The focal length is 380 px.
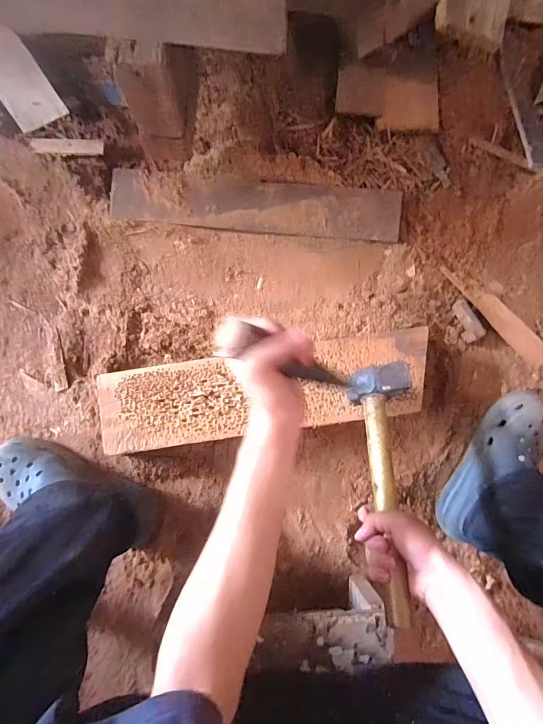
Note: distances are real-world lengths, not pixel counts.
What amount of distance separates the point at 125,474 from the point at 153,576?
0.164 metres

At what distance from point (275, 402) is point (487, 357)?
0.487m

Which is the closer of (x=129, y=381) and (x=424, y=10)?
(x=129, y=381)

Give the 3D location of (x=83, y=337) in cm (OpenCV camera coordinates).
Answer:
(-31.7, -4.1, 64.3)

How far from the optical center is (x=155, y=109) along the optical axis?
1.561 feet

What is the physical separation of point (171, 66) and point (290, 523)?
25.93 inches

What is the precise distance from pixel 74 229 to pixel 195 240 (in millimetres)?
205

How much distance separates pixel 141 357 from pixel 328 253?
1.185 ft

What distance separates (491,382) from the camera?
0.654 meters

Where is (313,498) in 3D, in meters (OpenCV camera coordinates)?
(0.068, 0.222, 0.624)

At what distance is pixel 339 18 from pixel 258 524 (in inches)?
30.75

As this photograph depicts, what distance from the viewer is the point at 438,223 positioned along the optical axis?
67.7cm

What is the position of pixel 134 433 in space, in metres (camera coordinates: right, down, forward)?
(-0.199, 0.105, 0.557)

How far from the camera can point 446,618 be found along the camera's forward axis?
0.364m

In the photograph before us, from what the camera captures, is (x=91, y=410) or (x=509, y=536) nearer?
(x=509, y=536)

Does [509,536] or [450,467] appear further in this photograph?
[450,467]

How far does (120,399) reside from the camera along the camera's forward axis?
1.848ft

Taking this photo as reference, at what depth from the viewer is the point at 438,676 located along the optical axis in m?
0.452

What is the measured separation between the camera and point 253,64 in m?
0.650

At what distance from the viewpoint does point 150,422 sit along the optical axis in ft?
1.836

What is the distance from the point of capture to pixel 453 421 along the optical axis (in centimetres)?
64.0
